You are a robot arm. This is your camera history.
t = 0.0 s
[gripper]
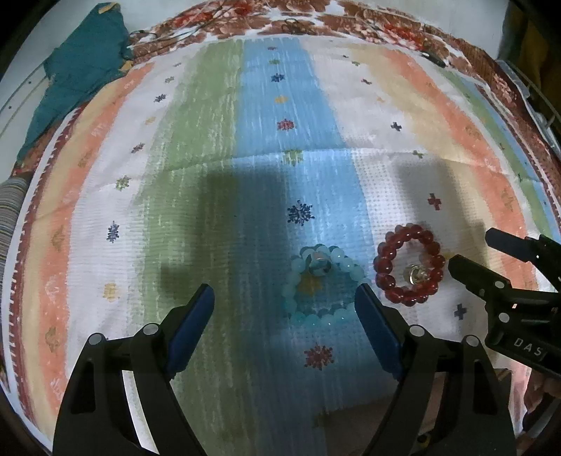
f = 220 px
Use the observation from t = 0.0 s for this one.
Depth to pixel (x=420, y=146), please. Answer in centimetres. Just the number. 21.3
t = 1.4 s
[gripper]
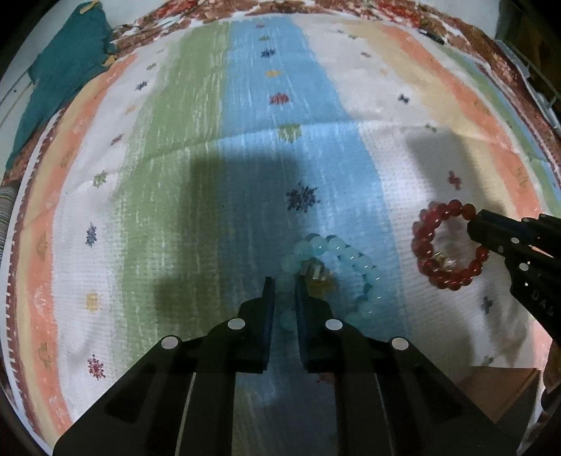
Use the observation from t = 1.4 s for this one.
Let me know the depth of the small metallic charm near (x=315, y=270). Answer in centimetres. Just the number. 13.1
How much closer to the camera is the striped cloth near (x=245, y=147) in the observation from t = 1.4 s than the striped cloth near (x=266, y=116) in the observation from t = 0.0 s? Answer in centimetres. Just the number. 6.8
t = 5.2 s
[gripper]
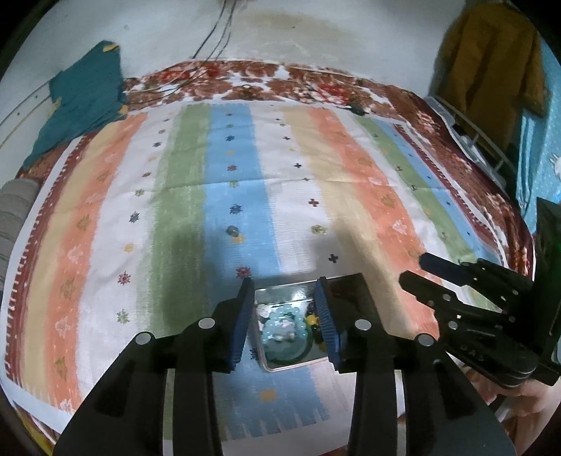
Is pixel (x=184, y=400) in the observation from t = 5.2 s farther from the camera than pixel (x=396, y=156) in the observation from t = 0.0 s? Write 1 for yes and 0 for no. 0
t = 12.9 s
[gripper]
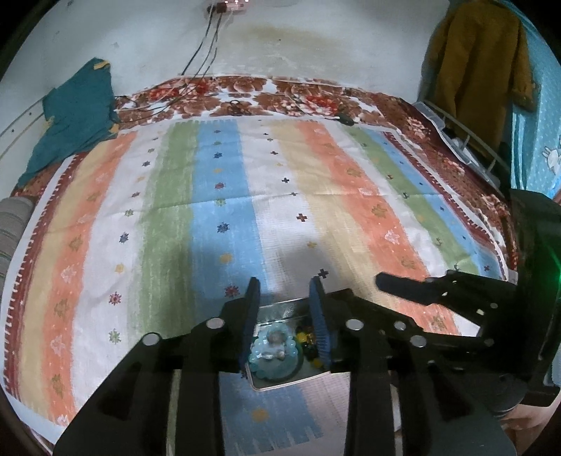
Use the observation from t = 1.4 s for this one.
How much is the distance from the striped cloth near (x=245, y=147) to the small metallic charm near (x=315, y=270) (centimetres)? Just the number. 10.7
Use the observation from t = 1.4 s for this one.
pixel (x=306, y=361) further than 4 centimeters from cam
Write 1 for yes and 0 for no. 1
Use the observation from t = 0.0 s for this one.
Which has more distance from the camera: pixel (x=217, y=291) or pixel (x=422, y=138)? pixel (x=422, y=138)
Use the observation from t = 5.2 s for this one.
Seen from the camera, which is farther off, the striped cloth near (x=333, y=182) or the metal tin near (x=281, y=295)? striped cloth
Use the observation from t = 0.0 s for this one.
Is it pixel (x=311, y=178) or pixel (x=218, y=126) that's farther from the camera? pixel (x=218, y=126)
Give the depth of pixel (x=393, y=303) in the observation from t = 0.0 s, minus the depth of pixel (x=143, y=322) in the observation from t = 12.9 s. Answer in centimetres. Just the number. -7.8
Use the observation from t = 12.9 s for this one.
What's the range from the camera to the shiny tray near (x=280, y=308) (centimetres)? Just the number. 24.8
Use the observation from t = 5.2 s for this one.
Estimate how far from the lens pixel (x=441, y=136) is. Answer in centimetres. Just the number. 82.4
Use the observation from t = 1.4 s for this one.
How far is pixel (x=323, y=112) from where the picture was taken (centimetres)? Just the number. 17.2
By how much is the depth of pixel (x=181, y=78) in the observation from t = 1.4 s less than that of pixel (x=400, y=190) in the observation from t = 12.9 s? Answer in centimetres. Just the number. 32.3
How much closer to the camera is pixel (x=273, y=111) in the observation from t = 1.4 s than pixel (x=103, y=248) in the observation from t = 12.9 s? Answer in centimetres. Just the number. 10.9
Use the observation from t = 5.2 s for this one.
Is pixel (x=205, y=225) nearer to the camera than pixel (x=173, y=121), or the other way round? pixel (x=205, y=225)
